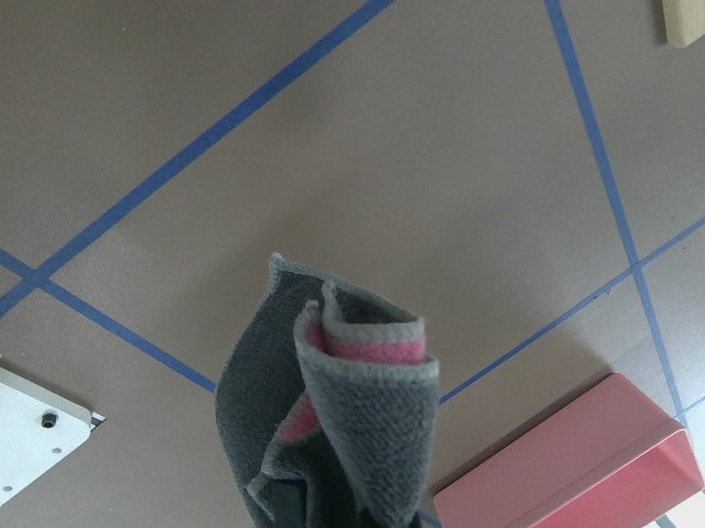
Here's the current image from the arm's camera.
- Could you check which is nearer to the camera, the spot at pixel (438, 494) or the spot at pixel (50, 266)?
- Comparing the spot at pixel (438, 494) with the spot at pixel (50, 266), the nearer to the camera is the spot at pixel (50, 266).
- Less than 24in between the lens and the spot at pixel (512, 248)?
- Yes
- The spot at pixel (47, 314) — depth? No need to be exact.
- Measured from the camera, the spot at pixel (47, 314) is 14in away.
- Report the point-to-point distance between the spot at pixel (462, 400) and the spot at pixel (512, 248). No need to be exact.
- A straight line from the spot at pixel (462, 400) to the spot at pixel (512, 248) would be 8in long.
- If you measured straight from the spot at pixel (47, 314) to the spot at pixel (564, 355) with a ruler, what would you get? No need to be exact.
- The actual distance between the spot at pixel (47, 314) and the spot at pixel (564, 355) is close to 21in.
